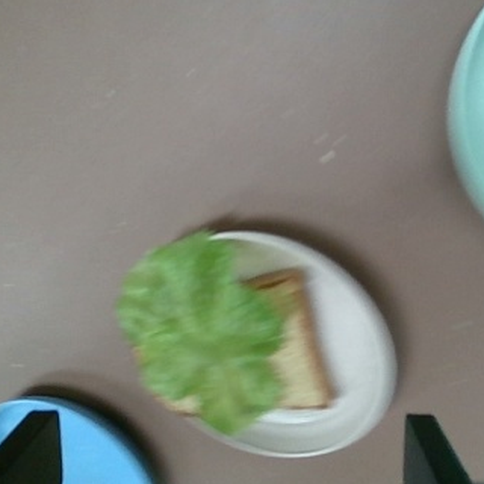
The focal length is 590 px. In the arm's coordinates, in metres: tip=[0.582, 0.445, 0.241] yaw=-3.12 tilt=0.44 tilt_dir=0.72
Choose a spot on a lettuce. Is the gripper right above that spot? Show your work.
Lettuce: pixel (204, 333)
Going straight down, the gripper lands at: (383, 170)
Offset right in the picture ≈ -0.119 m
Offset up in the picture ≈ -0.127 m
Picture right, in the arm's axes = (cos(yaw), sin(yaw)) = (cos(-3.12), sin(-3.12)) = (-1.000, -0.022)
Picture up, in the arm's axes = (-sin(yaw), cos(yaw)) = (0.022, -1.000)
Move = offset right · picture right + offset up · picture up = -0.119 · (-1.000, -0.022) + (-0.127) · (0.022, -1.000) = (0.116, 0.130) m
Goal = tip + move = (0.582, 0.445) + (0.116, 0.130) = (0.698, 0.575) m
Distance to move = √(0.116² + 0.130²) = 0.174 m
Lined up (within 0.02 m)? 0.174 ≥ 0.02, so no
